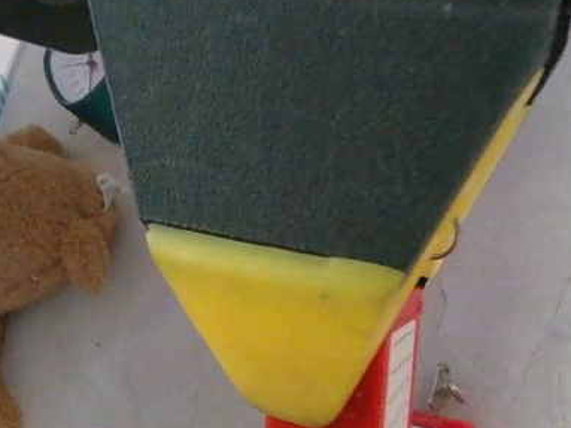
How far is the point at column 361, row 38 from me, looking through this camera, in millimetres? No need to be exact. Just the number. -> 63
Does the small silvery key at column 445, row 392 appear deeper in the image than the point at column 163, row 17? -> Yes
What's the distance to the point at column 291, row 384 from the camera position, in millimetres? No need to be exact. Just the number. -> 85
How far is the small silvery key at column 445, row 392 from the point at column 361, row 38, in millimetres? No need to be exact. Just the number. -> 267
